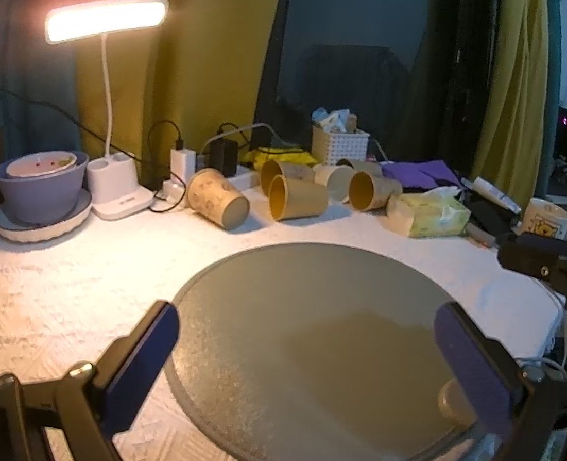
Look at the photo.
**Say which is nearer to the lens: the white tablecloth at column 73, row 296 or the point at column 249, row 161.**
The white tablecloth at column 73, row 296.

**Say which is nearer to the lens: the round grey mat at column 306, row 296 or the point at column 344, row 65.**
The round grey mat at column 306, row 296.

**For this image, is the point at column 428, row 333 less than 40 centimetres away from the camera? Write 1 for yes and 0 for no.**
1

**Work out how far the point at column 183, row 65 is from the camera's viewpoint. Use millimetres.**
472 millimetres.

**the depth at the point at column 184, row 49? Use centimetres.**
45.7 centimetres.

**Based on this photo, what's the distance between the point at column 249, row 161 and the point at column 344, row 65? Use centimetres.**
40.8 centimetres.

